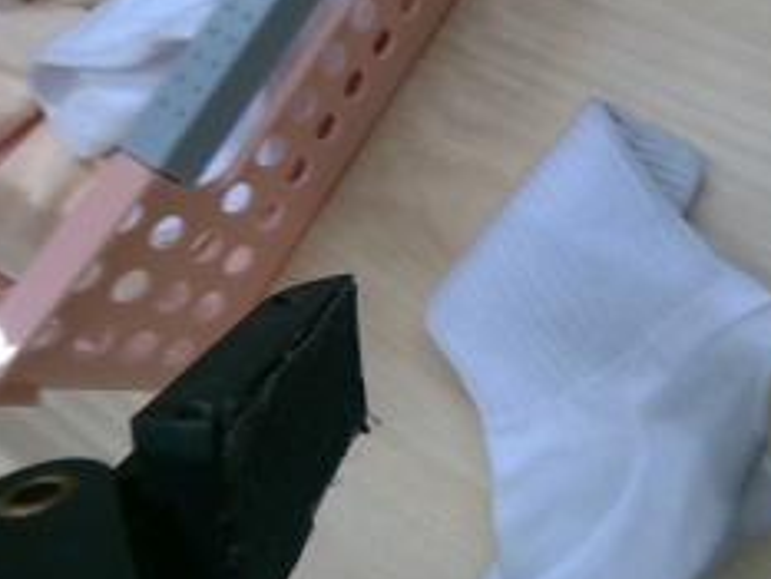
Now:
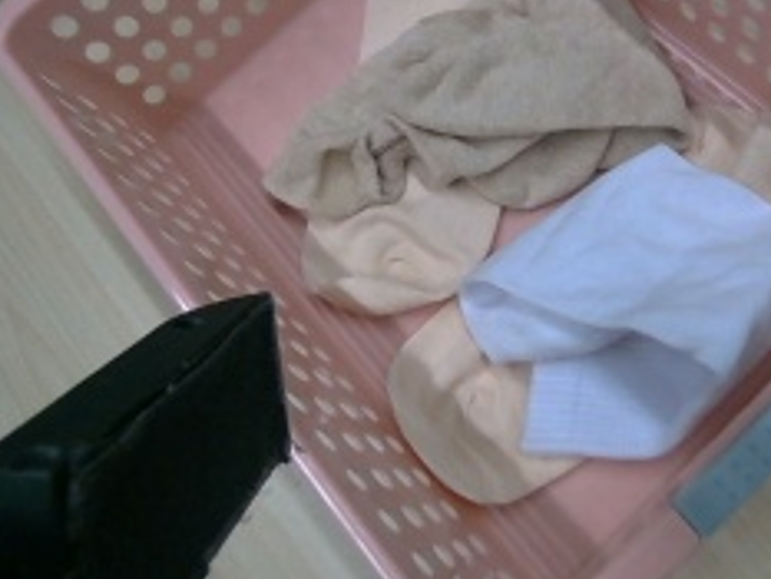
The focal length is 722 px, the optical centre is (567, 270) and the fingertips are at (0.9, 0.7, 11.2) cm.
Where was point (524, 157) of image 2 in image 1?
out of view
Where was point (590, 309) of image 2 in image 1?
[136, 47]
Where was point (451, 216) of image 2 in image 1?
[29, 31]
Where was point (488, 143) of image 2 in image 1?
out of view
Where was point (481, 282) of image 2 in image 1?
[40, 67]
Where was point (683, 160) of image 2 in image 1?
out of view
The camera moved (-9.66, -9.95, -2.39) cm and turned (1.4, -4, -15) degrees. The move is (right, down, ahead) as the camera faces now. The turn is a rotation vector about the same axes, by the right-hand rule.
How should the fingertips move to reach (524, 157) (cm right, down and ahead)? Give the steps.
Match in image 1: out of view, so can't triangulate
Depth by eye ≈ 28.2 cm
Right of the camera = (x − centre x) × depth / focal length = (524 − 567) × 28.2 / 722 = -1.7 cm
Down from the camera = (y − centre y) × depth / focal length = (157 − 270) × 28.2 / 722 = -4.4 cm
Offset = (right, down, depth) − fingertips = (-1.7, -4.4, 28.2) − (0.9, 0.7, 11.2) = (-2.6, -5.1, 17.0) cm
Is that point where the fingertips would close? no
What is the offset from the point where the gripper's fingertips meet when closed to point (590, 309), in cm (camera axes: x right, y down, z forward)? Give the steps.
Match in image 1: (136, 47)
Lens distortion: small
Corrected for the turn = (136, 47) rotated by (-1.4, 4, 15) degrees = (270, -19)
Shift in y = -19 − 309 = -328 px
Pixels from centre = -19 − 270 = -289 px
Depth = (focal length × move down − pixels from centre × move ahead) / shift = (722 × (-9.95) − (-289) × (-2.39)) / (-328) = (-7183.9 − 690.71) / (-328) = -7874.61 / (-328) = 24.0 cm
Right of the camera = (x − centre x) × depth / focal length = (590 − 567) × 24.0 / 722 = 0.8 cm
Down from the camera = (y − centre y) × depth / focal length = (309 − 270) × 24.0 / 722 = 1.3 cm
Offset = (right, down, depth) − fingertips = (0.8, 1.3, 24.0) − (0.9, 0.7, 11.2) = (-0.1, 0.6, 12.8) cm
Is that point where the fingertips would close? no
